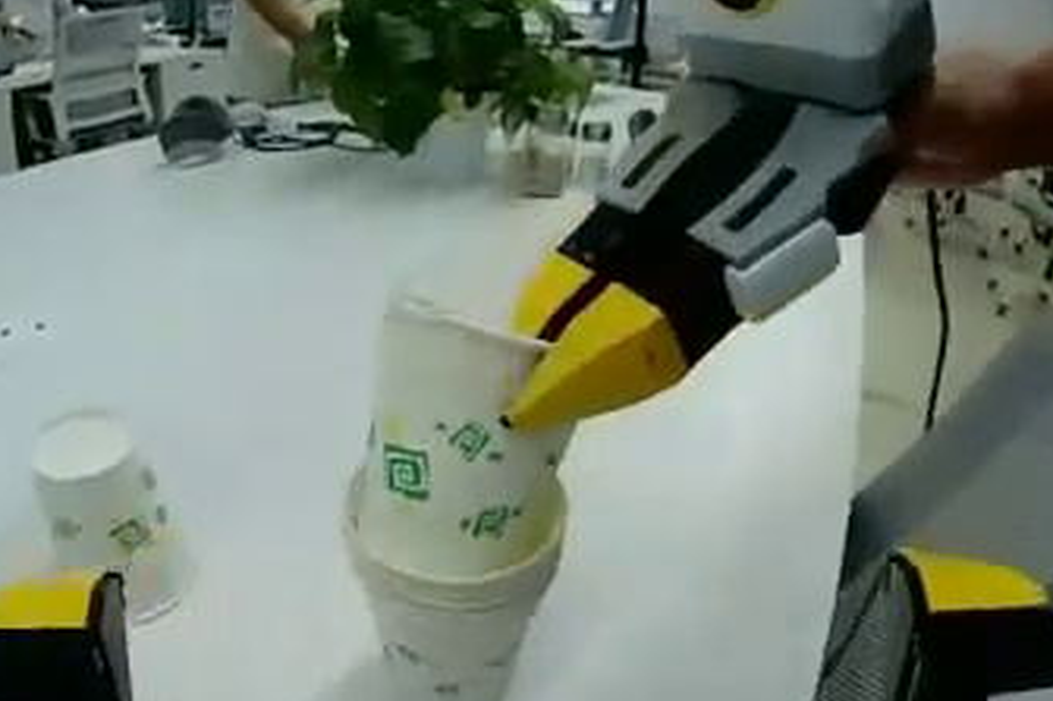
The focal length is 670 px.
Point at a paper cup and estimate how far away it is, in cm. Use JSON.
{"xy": [454, 482], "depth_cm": 18.1}
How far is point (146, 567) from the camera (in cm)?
24.2
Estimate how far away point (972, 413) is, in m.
0.299
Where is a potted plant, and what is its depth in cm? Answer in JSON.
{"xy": [410, 58], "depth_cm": 75.4}
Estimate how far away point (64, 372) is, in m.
0.420
